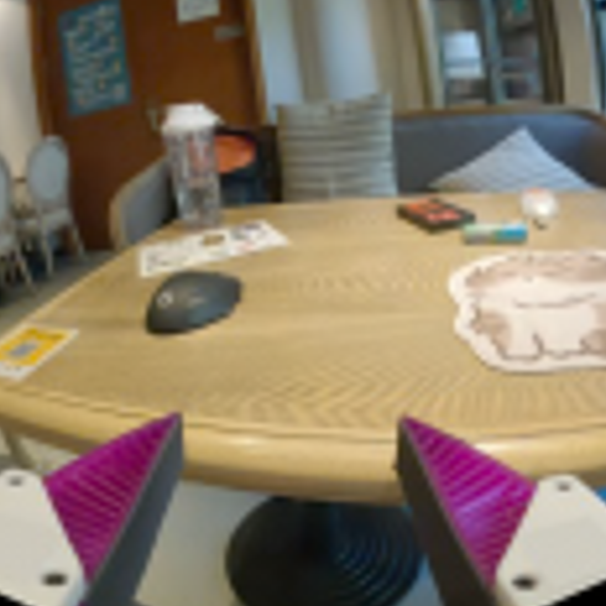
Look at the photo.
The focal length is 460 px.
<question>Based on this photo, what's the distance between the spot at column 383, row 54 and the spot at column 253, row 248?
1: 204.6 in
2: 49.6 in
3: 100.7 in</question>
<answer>3</answer>
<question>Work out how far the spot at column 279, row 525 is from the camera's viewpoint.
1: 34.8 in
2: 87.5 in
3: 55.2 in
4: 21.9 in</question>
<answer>1</answer>
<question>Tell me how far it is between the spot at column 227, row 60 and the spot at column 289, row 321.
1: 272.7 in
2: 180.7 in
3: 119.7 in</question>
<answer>3</answer>
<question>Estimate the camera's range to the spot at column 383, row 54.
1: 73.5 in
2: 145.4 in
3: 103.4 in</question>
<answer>3</answer>
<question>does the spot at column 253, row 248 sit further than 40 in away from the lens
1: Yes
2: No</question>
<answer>2</answer>
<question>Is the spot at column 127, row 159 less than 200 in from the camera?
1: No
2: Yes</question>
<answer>2</answer>
